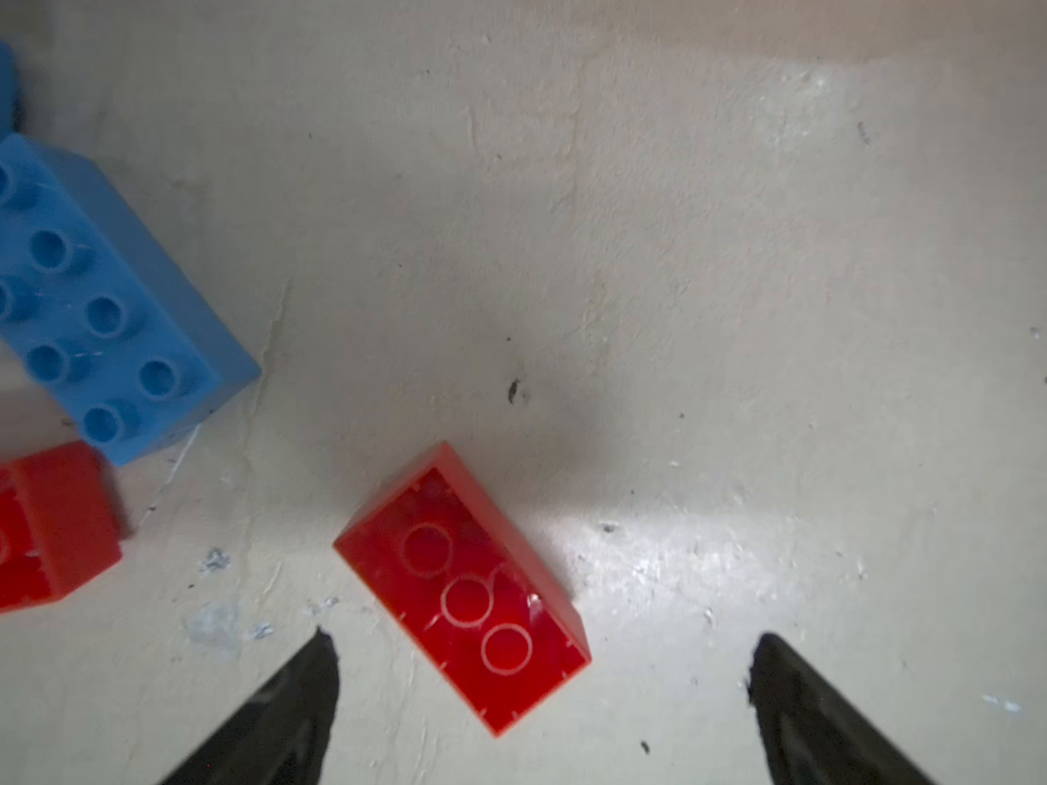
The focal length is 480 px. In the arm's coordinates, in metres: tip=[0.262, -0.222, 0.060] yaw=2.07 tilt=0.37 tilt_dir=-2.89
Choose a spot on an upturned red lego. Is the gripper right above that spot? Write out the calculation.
Upturned red lego: pixel (464, 590)
Where the gripper would land: (529, 584)
Error right in the image ≈ -0.016 m
Error up in the image ≈ 0.000 m
Image right, in the arm's axes = (cos(yaw), sin(yaw)) = (cos(2.07), sin(2.07)) = (-0.479, 0.878)
Image up, in the arm's axes = (-sin(yaw), cos(yaw)) = (-0.878, -0.479)
Move = error right × image right + error up × image up = -0.016 × (-0.479, 0.878) + 0.000 × (-0.878, -0.479) = (0.008, -0.014) m
Target = tip + move = (0.262, -0.222) + (0.008, -0.014) = (0.270, -0.236) m
Distance to move = √(0.008² + (-0.014)²) = 0.016 m
Lined up (within 0.02 m)? 0.016 < 0.02, so yes
